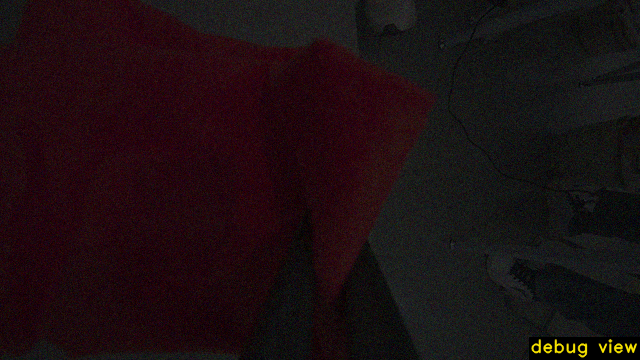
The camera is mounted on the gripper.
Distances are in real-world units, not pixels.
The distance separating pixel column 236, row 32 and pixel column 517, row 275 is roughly 136.0 centimeters.
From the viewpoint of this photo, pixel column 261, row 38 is 18.8 centimeters away.
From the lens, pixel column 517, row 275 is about 103.0 centimeters away.
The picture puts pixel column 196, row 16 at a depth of 17.0 centimeters.
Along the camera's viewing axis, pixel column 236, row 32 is 18.1 centimeters out.
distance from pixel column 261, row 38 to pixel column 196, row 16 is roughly 4.6 centimeters
